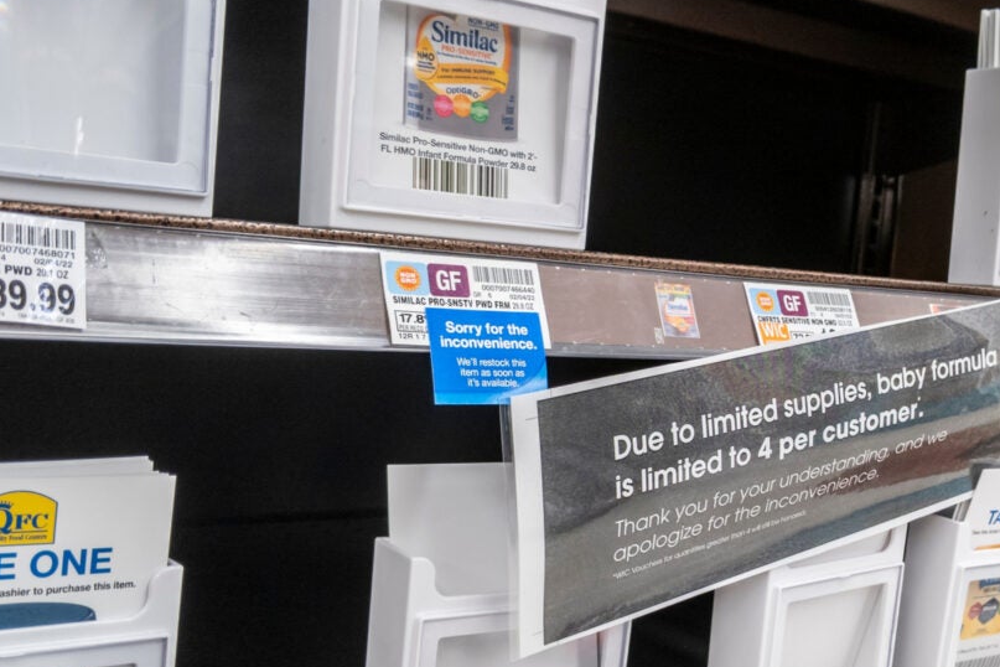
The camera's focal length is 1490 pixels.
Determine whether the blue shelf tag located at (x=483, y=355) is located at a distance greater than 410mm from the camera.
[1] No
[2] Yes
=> 2
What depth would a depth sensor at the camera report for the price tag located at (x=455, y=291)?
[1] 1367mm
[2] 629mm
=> 2
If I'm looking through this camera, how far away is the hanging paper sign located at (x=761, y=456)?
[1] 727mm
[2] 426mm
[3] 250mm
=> 1
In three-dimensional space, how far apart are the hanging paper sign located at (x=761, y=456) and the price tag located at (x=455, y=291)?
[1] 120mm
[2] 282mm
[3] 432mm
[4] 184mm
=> 4
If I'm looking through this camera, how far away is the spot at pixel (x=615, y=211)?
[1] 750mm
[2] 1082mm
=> 2
